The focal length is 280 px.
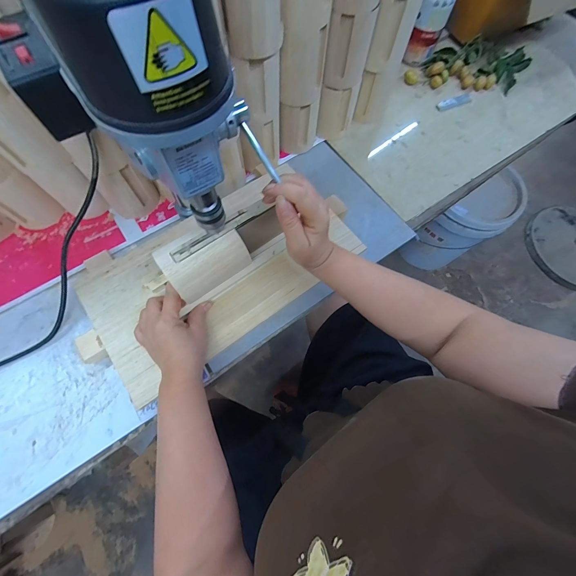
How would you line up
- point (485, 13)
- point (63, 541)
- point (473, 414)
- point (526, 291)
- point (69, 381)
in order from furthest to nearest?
point (526, 291)
point (63, 541)
point (485, 13)
point (69, 381)
point (473, 414)

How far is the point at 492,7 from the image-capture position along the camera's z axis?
1.846ft

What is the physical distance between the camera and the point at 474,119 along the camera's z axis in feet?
1.888

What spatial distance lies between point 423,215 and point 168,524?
1.826 feet

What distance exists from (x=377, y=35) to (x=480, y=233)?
0.695 metres

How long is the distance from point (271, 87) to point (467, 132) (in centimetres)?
40.3

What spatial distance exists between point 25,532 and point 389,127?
4.854ft

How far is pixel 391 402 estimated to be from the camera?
25.0 centimetres

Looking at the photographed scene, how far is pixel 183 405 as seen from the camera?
30.5 cm

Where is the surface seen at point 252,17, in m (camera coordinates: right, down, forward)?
(-0.039, -0.296, 0.310)

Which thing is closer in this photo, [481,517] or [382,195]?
[481,517]

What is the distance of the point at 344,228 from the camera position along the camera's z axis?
0.456 meters

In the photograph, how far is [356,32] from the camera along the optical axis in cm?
40.3

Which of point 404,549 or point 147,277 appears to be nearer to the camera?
point 404,549

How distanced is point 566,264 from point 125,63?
1.691 meters

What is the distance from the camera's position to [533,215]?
1.275m

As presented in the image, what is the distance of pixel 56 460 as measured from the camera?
0.355 metres

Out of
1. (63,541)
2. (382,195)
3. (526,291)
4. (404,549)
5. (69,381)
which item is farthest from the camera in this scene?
(526,291)

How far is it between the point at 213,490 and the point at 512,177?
45.78 inches

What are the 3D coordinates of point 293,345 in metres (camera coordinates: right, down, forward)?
(0.021, 0.217, 1.065)

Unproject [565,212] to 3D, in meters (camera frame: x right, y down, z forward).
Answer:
(1.264, -0.346, 1.293)

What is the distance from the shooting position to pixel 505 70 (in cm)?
60.4

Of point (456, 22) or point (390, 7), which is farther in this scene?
point (456, 22)
